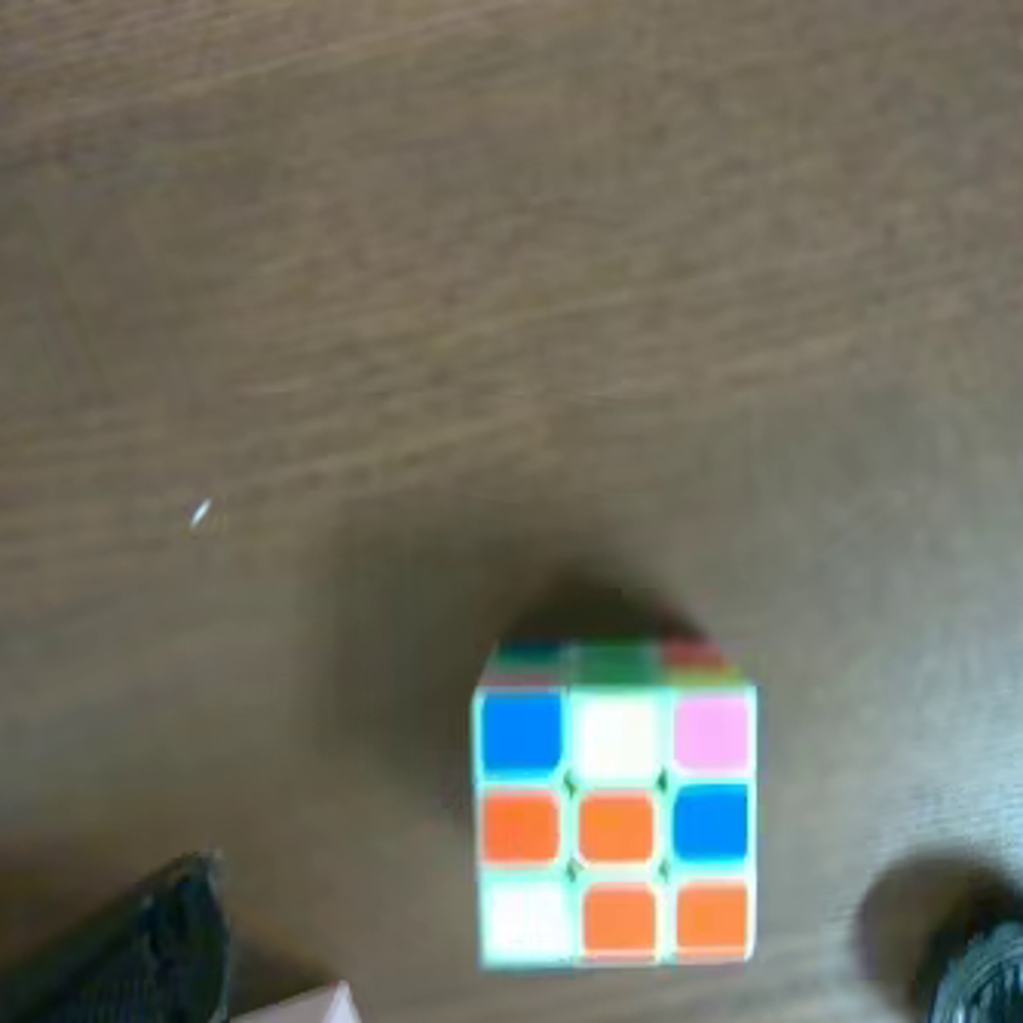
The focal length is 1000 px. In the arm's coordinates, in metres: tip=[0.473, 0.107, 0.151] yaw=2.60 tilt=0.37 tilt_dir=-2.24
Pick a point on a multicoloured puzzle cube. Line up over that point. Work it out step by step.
Multicoloured puzzle cube: at (611, 721)
Going straight down, the gripper lands at: (588, 692)
Offset right in the picture ~ 0.004 m
Offset up in the picture ~ -0.005 m
Picture right, in the arm's axes = (cos(yaw), sin(yaw)) = (cos(2.60), sin(2.60)) = (-0.857, 0.516)
Picture up, in the arm's axes = (-sin(yaw), cos(yaw)) = (-0.516, -0.857)
Move = offset right * picture right + offset up * picture up = 0.004 * (-0.857, 0.516) + (-0.005) * (-0.516, -0.857) = (-0.001, 0.006) m
Goal = tip + move = (0.473, 0.107) + (-0.001, 0.006) = (0.472, 0.113) m
Length of the move = sqrt((-0.001)**2 + 0.006**2) = 0.006 m
Lined up before the move (within 0.02 m)? 0.006 < 0.02, so yes
